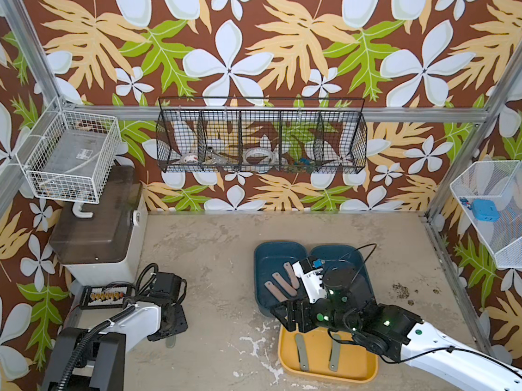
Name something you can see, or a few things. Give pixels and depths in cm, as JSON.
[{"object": "yellow connector power board", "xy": [92, 296], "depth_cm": 98.7}, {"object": "brown lidded white container", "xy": [106, 241], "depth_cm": 87.8}]
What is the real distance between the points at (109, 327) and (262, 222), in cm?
76.3
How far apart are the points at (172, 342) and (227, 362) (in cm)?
16.2
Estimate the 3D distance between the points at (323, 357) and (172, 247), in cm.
59.0
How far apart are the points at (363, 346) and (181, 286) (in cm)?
44.0
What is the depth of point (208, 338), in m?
0.931
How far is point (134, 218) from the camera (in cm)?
100.1
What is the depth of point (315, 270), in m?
0.679
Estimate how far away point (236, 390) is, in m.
0.847
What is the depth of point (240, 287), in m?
1.030
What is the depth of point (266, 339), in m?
0.928
